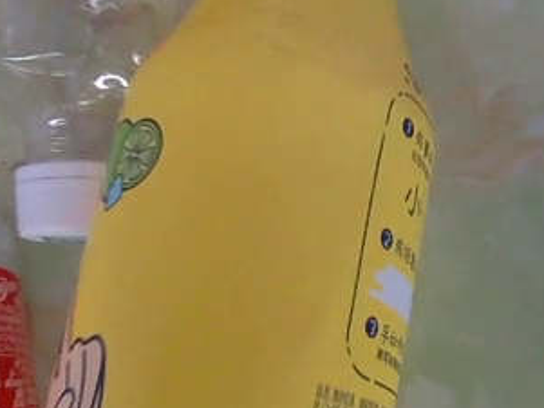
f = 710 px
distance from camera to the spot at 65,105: 8 in
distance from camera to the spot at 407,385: 7 in
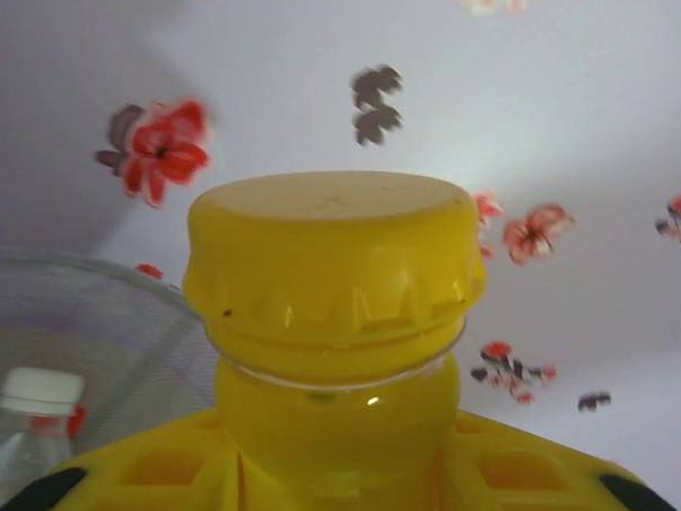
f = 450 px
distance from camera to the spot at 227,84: 15 in
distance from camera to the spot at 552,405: 23 in
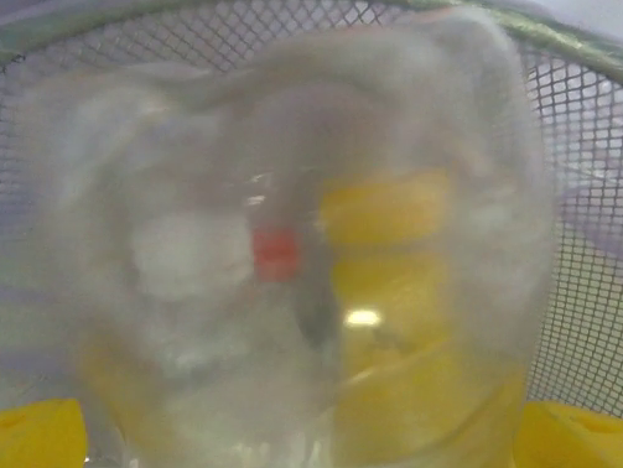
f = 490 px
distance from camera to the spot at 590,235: 6 in
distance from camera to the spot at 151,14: 4 in
